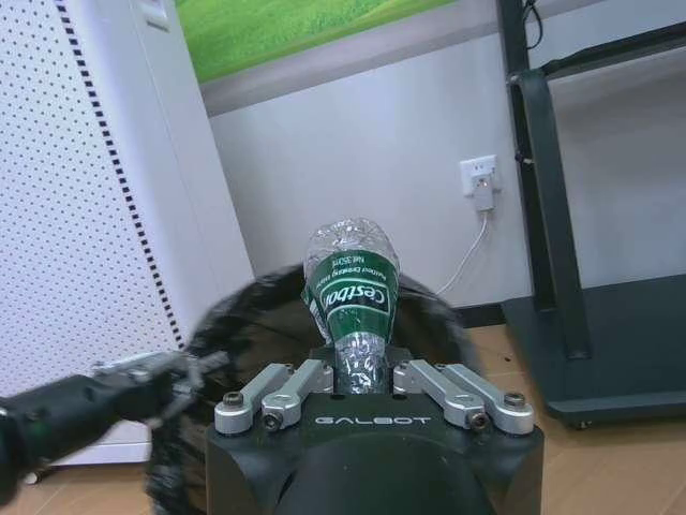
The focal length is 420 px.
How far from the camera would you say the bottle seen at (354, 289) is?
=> Looks like 206mm.
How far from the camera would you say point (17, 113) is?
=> Looks like 630mm.
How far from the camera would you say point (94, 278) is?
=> Looks like 691mm.
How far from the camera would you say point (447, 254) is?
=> Looks like 1088mm.
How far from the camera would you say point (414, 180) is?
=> Looks like 1050mm.
